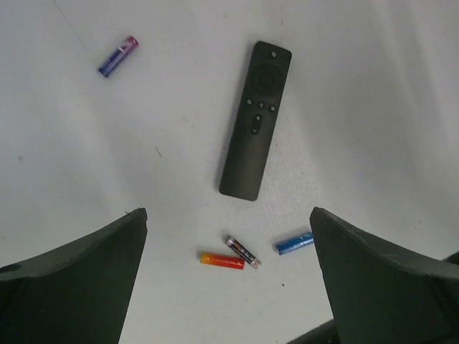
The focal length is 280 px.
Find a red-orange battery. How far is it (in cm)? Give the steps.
Position in the image: (208, 258)
Opposite edges: (200, 257), (244, 264)
Size in the image = √((244 − 200)² + (264 − 257)²) = 45 px
Real size ≈ 4.3 cm
Distance from the camera = focal length × real size ÷ size in the image = 280 × 4.3 ÷ 45 = 26.8 cm
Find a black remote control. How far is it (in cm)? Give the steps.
Position in the image: (270, 60)
Opposite edges: (237, 197), (273, 45)
Size in the image = √((273 − 237)² + (197 − 45)²) = 156 px
Real size ≈ 14.8 cm
Distance from the camera = focal length × real size ÷ size in the image = 280 × 14.8 ÷ 156 = 26.6 cm
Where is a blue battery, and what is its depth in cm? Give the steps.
Position in the image: (130, 44)
Opposite edges: (102, 73), (134, 39)
Size in the image = √((134 − 102)² + (73 − 39)²) = 47 px
Real size ≈ 4.2 cm
Distance from the camera = focal length × real size ÷ size in the image = 280 × 4.2 ÷ 47 = 25.0 cm
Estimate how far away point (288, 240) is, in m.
0.288
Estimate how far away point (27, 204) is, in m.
0.239
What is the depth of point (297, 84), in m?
0.283
